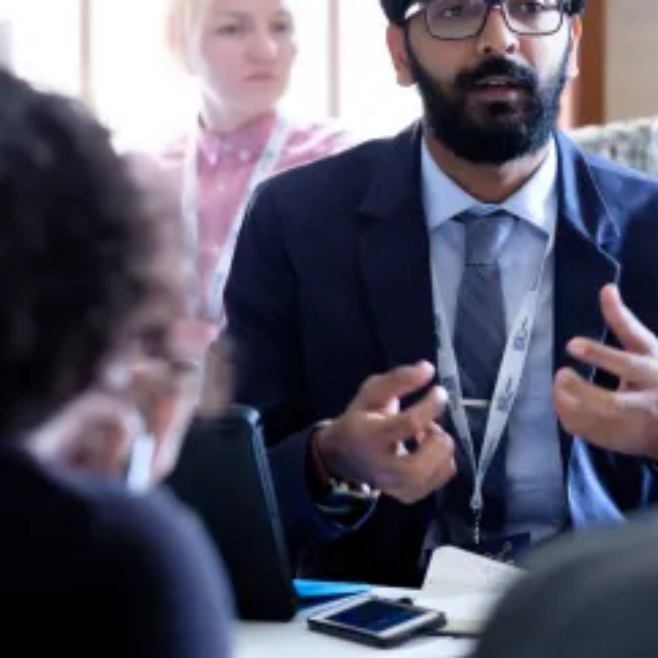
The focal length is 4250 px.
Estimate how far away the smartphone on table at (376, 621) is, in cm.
424.2
